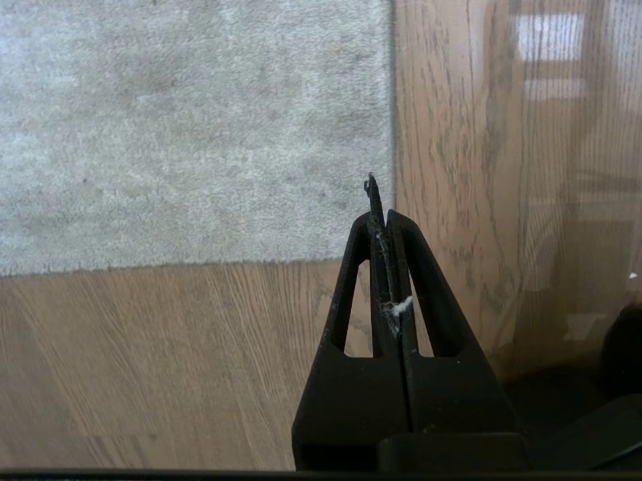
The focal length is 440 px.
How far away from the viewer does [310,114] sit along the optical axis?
1.402 ft

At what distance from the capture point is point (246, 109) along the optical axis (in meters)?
0.434

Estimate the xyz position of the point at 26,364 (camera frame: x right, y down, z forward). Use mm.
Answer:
(-412, 174, 620)

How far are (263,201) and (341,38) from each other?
0.588ft

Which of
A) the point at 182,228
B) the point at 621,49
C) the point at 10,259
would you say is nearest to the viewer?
the point at 621,49

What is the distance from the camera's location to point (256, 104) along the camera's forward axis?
1.414ft

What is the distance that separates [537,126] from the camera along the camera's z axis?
1.392ft

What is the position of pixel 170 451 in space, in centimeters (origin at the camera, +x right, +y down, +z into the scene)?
(-22.9, 32.2, 66.0)

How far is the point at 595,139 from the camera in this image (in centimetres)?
42.4

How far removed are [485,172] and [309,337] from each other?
0.960 feet

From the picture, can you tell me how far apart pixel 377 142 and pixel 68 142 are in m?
0.326

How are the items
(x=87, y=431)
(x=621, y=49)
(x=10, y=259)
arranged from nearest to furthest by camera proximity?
(x=621, y=49)
(x=10, y=259)
(x=87, y=431)

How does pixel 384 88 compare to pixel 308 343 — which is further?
pixel 308 343

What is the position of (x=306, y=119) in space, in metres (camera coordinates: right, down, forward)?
(-0.014, -0.120, 0.430)

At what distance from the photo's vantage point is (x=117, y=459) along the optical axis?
0.679m

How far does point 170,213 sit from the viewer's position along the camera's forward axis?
1.602ft

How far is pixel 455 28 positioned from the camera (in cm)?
39.7

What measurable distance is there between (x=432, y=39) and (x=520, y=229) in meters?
0.224

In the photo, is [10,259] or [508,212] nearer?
[508,212]

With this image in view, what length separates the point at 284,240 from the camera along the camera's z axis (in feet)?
1.563

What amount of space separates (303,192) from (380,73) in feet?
0.458

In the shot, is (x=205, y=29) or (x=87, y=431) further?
(x=87, y=431)

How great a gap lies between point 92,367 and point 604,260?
67.6cm
